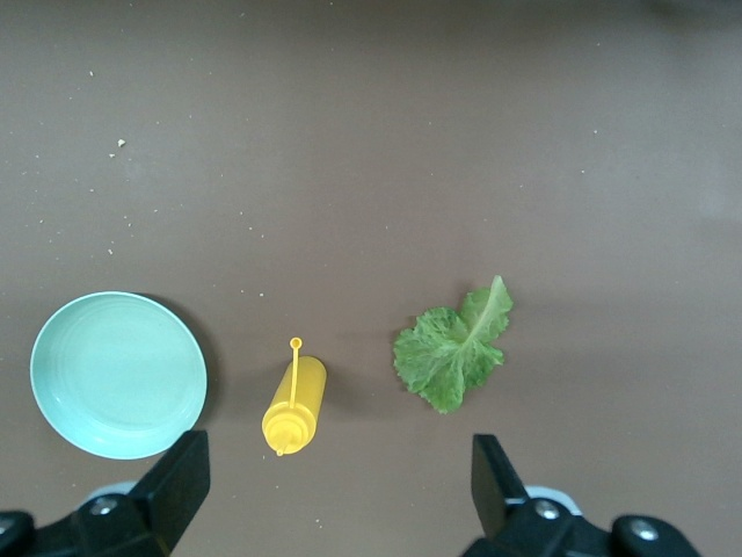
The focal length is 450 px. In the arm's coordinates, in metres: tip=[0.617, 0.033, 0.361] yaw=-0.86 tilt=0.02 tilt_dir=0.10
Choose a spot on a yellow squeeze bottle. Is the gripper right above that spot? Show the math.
Yellow squeeze bottle: at (290, 420)
Going straight down, the gripper lands at: (358, 299)
Gap right in the image ≈ -0.058 m
Gap up in the image ≈ -0.083 m
Image right, in the arm's axes = (cos(yaw), sin(yaw)) = (cos(-0.86), sin(-0.86)) = (0.652, -0.758)
Image up, in the arm's axes = (-sin(yaw), cos(yaw)) = (0.758, 0.652)
Move = gap right × image right + gap up × image up = -0.058 × (0.652, -0.758) + (-0.083) × (0.758, 0.652) = (-0.101, -0.010) m
New position = tip + move = (0.617, 0.033) + (-0.101, -0.010) = (0.516, 0.023) m
Length of the move = √((-0.101)² + (-0.010)²) = 0.101 m
Lined up (within 0.02 m)? 0.101 ≥ 0.02, so no
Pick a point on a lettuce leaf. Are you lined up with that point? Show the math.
Lettuce leaf: at (446, 356)
Going straight down, the gripper lands at: (358, 299)
Gap right in the image ≈ 0.101 m
Gap up in the image ≈ -0.066 m
Image right, in the arm's axes = (cos(yaw), sin(yaw)) = (cos(-0.86), sin(-0.86)) = (0.652, -0.758)
Image up, in the arm's axes = (-sin(yaw), cos(yaw)) = (0.758, 0.652)
Move = gap right × image right + gap up × image up = 0.101 × (0.652, -0.758) + (-0.066) × (0.758, 0.652) = (0.016, -0.120) m
New position = tip + move = (0.617, 0.033) + (0.016, -0.120) = (0.633, -0.087) m
Length of the move = √(0.016² + (-0.120)²) = 0.121 m
Lined up (within 0.02 m)? 0.121 ≥ 0.02, so no
